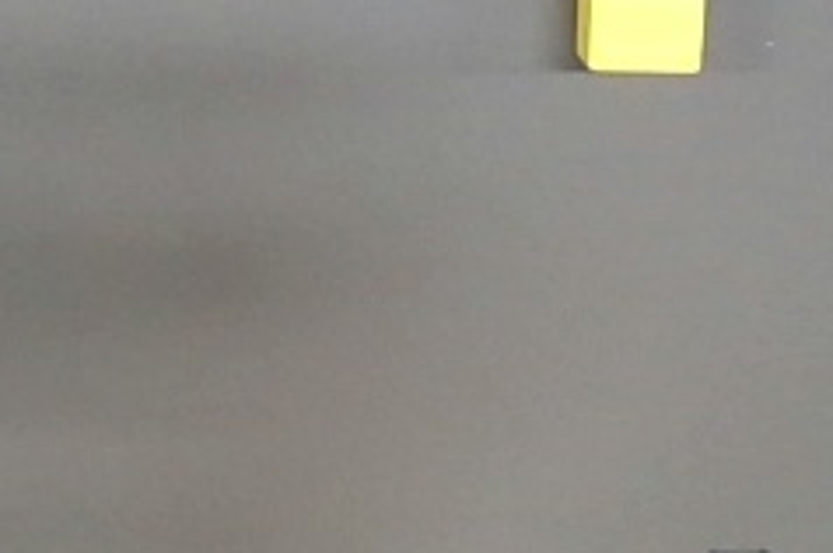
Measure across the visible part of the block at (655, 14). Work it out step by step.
Actual size ≈ 5.8 cm
Endpoints: (575, 14), (708, 14)
Size in pixels = 708 - 575 = 133 px
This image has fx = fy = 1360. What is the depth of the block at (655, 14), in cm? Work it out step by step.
Depth = focal length * actual size / size in pixels = 1360 * 5.8 / 133 = 59.3 cm
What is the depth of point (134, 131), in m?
0.65
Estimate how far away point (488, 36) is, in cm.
64.4
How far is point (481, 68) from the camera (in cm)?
64.6
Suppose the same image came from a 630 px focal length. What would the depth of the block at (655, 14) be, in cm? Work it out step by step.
Depth = focal length * actual size / size in pixels = 630 * 5.8 / 133 = 27.5 cm
